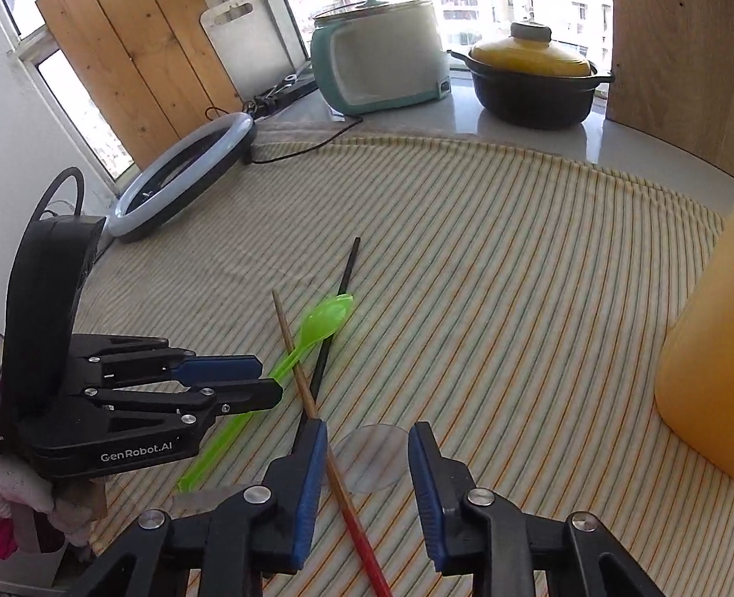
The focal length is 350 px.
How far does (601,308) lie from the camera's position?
0.198 m

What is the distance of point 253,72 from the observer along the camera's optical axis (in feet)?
1.903

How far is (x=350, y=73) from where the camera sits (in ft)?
1.235

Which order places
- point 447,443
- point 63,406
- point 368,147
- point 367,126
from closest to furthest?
point 63,406 → point 447,443 → point 368,147 → point 367,126

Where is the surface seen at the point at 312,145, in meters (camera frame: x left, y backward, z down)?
(0.063, -0.388, -0.183)

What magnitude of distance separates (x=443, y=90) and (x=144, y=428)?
50.1 cm

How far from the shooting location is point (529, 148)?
31.9 centimetres

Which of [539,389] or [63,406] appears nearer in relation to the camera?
[63,406]

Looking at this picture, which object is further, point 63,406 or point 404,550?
point 404,550

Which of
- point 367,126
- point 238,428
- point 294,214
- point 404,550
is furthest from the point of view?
point 367,126

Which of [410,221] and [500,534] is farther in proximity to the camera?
[410,221]

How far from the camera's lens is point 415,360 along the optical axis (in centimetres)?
20.9

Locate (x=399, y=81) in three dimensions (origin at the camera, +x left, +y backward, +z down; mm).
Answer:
(-42, -393, -283)

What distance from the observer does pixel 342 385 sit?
0.211 m

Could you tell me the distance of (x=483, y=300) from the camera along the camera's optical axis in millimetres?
223

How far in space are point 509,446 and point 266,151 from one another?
1.382 feet

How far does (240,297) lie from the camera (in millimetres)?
276

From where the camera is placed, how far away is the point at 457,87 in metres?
0.449

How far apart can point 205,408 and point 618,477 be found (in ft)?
0.730

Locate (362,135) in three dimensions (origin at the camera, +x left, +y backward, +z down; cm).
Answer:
(0.4, -39.1, -19.6)

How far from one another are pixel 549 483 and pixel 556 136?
0.357 metres

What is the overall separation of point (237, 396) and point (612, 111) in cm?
52.3

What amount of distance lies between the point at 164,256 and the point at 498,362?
1.145 ft
